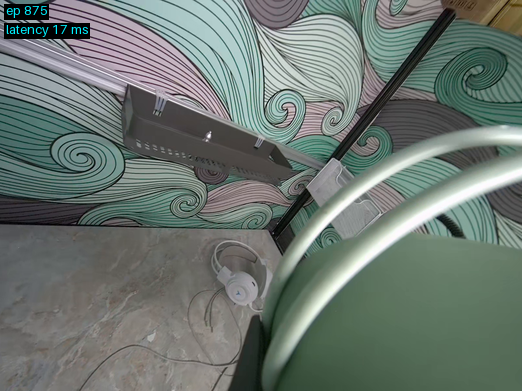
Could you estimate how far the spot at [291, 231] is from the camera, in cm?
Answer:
Approximately 103.9 centimeters.
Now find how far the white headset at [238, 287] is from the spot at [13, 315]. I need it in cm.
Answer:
Approximately 45.7 centimeters.
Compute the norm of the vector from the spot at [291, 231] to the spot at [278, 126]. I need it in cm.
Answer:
Approximately 50.9 centimeters.
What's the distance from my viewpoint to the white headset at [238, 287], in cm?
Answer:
Approximately 63.6 centimeters.
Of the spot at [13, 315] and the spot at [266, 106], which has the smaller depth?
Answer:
The spot at [13, 315].
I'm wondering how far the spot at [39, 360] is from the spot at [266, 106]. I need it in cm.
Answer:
Approximately 69.8 centimeters.
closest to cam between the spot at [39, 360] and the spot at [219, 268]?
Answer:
The spot at [39, 360].
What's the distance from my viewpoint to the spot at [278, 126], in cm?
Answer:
Approximately 69.7 centimeters.
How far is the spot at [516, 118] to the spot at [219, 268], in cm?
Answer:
Approximately 89.6 centimeters.
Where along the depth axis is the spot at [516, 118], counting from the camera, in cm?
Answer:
Approximately 54.3 centimeters.
